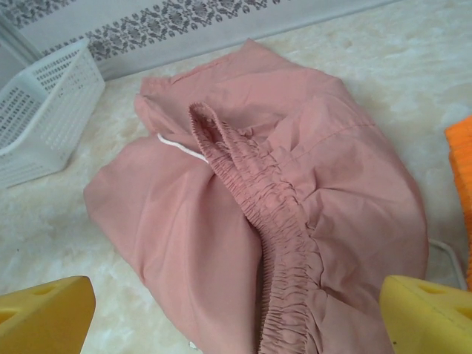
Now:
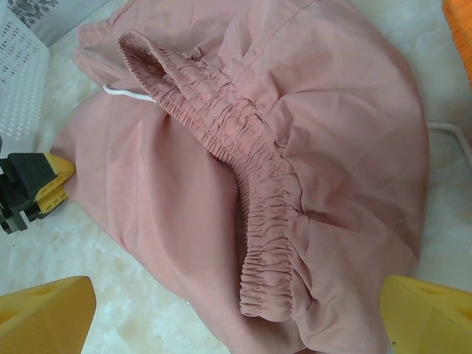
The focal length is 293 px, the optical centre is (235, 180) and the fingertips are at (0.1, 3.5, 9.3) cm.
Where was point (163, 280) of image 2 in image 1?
[175, 319]
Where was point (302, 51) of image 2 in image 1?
[341, 160]
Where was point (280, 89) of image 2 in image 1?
[317, 182]
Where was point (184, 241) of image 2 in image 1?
[212, 287]
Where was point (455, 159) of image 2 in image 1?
[447, 274]
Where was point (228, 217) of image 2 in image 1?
[253, 275]
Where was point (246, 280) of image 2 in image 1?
[267, 333]
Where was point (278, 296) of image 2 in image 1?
[293, 353]
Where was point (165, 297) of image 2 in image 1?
[170, 335]
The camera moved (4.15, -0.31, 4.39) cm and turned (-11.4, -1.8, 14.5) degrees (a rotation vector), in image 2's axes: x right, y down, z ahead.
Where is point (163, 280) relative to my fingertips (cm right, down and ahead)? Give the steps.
In image 1: (175, 319)
Lens distortion: small
Corrected for the turn = (175, 319) rotated by (11.4, 1.8, -14.5) degrees = (215, 261)
Shift in x = 215 - 163 = 52 px
Pixels from centre = 215 - 235 = -20 px
Depth = (focal length * move right - pixels from centre * move ahead) / shift = (293 * 4.15 - (-20) * 4.39) / 52 = (1215.95 - (-87.8)) / 52 = 1303.75 / 52 = 25.1 cm
Right of the camera = (x - centre x) * depth / focal length = (163 - 235) * 25.1 / 293 = -6.2 cm
Down from the camera = (y - centre y) * depth / focal length = (280 - 180) * 25.1 / 293 = 8.6 cm
Offset = (right, down, depth) - fingertips = (-6.2, 8.6, 25.1) - (0.1, 3.5, 9.3) = (-6.3, 5.1, 15.8) cm
Is that point where the fingertips would close? no
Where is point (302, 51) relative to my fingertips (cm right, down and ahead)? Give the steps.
In image 1: (341, 160)
Lens distortion: small
Corrected for the turn = (341, 160) rotated by (11.4, 1.8, -14.5) degrees = (340, 71)
Shift in x = 340 - 302 = 38 px
Pixels from centre = 340 - 235 = 105 px
Depth = (focal length * move right - pixels from centre * move ahead) / shift = (293 * 4.15 - 105 * 4.39) / 38 = (1215.95 - 460.95) / 38 = 755 / 38 = 19.9 cm
Right of the camera = (x - centre x) * depth / focal length = (302 - 235) * 19.9 / 293 = 4.6 cm
Down from the camera = (y - centre y) * depth / focal length = (51 - 180) * 19.9 / 293 = -8.8 cm
Offset = (right, down, depth) - fingertips = (4.6, -8.8, 19.9) - (0.1, 3.5, 9.3) = (4.5, -12.3, 10.6) cm
Is that point where the fingertips would close? no
